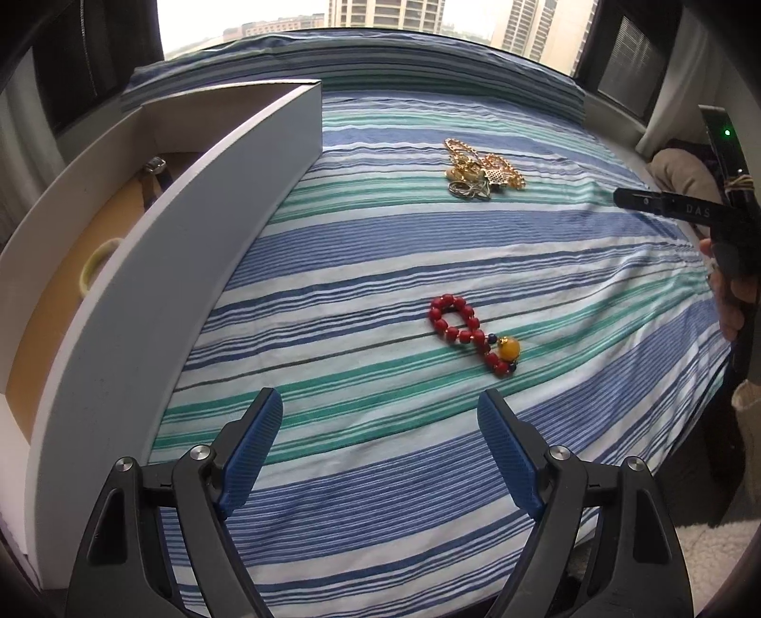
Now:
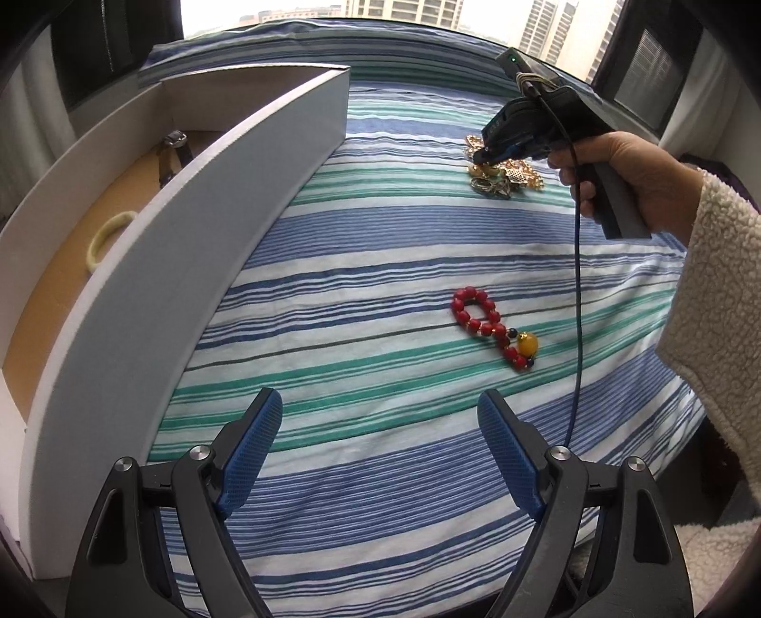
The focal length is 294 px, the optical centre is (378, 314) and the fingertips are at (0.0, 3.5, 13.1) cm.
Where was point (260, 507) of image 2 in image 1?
[248, 519]
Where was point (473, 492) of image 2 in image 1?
[457, 500]
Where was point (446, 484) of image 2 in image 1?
[429, 493]
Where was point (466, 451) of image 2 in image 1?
[449, 460]
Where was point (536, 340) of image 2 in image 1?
[517, 343]
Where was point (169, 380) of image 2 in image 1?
[159, 400]
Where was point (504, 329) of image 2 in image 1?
[483, 335]
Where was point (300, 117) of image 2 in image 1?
[276, 133]
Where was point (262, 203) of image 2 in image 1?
[242, 221]
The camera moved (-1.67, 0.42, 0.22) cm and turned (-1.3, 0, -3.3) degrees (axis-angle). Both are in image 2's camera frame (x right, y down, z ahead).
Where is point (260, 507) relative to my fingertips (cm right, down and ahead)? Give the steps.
Match in image 1: (248, 519)
Lens distortion: too large to triangulate
Estimated depth ≈ 13.7 cm
Right of the camera ≈ -7.0 cm
Down from the camera ≈ 11.5 cm
Offset = (right, down, depth) − fingertips = (-7.0, 11.5, 13.7) − (0.0, 3.5, 13.1) = (-7.0, 8.0, 0.6) cm
Would the fingertips close on that exact spot? no
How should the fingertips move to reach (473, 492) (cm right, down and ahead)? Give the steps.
Match in image 1: (457, 500)
Lens distortion: too large to triangulate
Estimated depth ≈ 15.5 cm
Right of the camera ≈ 6.0 cm
Down from the camera ≈ 11.3 cm
Offset = (right, down, depth) − fingertips = (6.0, 11.3, 15.5) − (0.0, 3.5, 13.1) = (6.0, 7.8, 2.4) cm
Would the fingertips close on that exact spot? no
